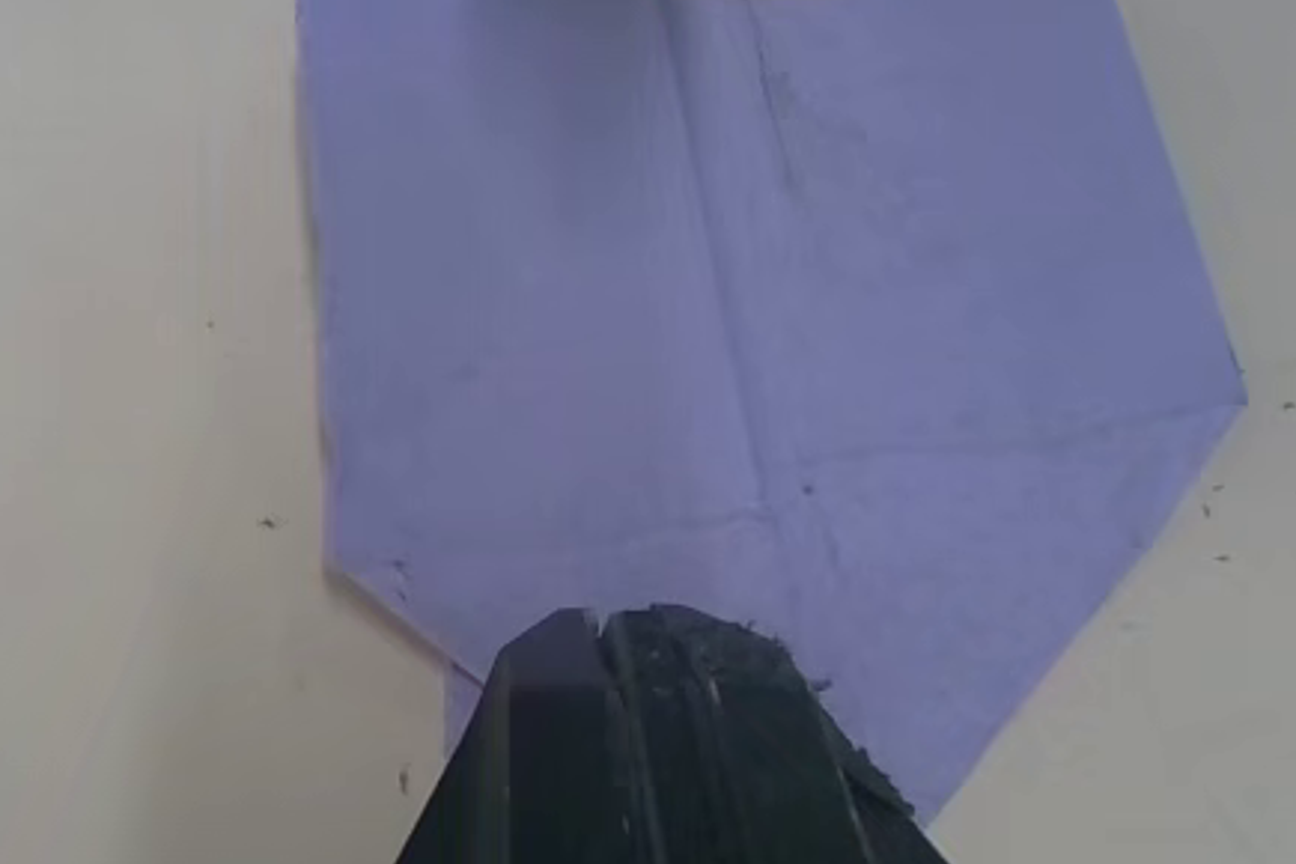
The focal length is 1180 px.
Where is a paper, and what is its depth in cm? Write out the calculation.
Location: (793, 317)
Endpoints: (323, 362), (1231, 355)
Span in the image = √((1231 - 323)² + (362 - 355)²) = 908 px
Actual span ≈ 9.2 cm
Depth = focal length × actual span / span in the image = 1180 × 9.2 / 908 = 12.0 cm
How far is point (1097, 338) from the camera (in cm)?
11.9
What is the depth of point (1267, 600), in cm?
10.6
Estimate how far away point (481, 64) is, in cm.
13.1
